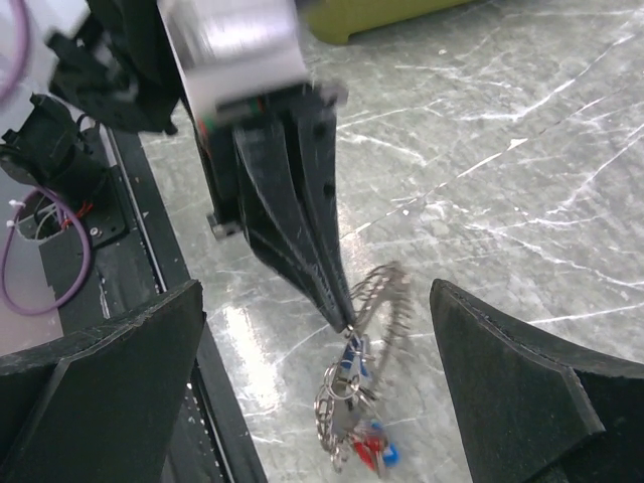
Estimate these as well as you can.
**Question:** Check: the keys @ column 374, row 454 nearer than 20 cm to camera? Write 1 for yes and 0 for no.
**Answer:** 0

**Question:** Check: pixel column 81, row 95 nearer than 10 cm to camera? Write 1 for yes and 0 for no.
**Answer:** 0

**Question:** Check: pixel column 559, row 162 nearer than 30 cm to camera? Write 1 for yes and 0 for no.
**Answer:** 0

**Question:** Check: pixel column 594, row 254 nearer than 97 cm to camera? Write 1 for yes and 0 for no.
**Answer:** 1

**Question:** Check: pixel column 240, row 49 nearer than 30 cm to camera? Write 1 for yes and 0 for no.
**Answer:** 1

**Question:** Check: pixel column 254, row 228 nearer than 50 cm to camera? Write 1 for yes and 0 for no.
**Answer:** 1

